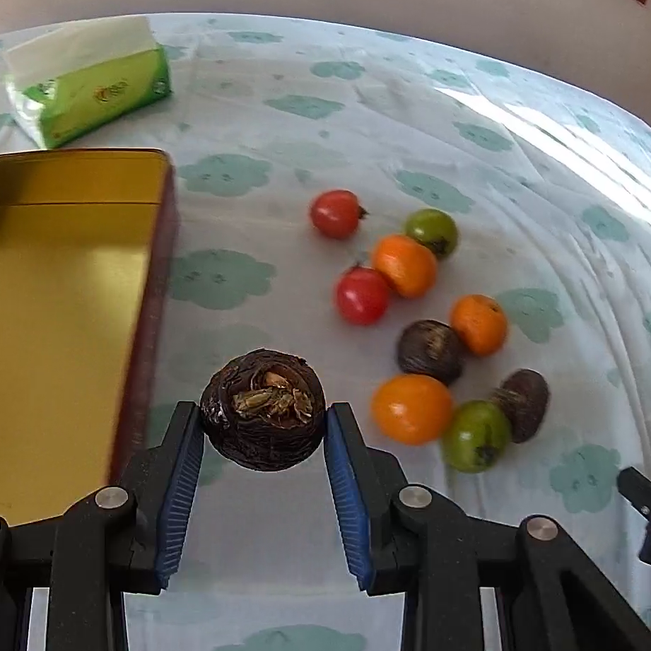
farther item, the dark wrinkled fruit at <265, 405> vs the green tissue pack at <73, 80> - The green tissue pack
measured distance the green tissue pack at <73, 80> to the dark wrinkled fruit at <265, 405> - 0.316 m
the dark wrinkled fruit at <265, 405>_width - 0.034 m
